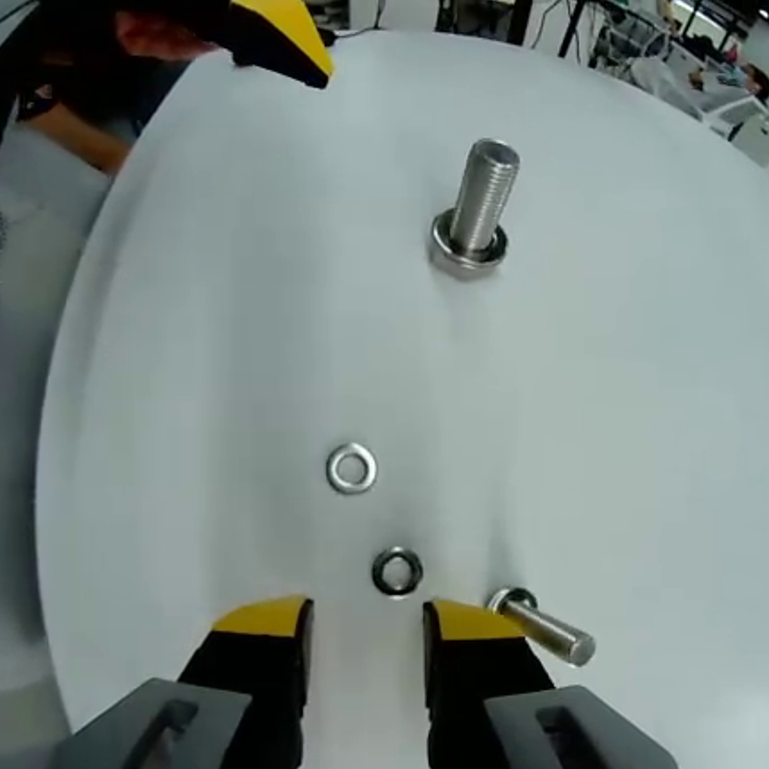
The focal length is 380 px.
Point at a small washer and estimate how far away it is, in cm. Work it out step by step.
Location: (388, 554)
Opposite edges: (374, 583), (419, 561)
Span in the image = sqrt((419 - 374)^2 + (583 - 561)^2) = 50 px
Actual span: about 1.9 cm
Depth = focal length * actual span / span in the image = 380 * 1.9 / 50 = 14.4 cm
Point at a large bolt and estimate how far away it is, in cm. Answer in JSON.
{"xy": [468, 239], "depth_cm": 14.3}
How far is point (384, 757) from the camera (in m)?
0.12
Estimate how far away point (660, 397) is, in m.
0.15
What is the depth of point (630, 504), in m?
0.14
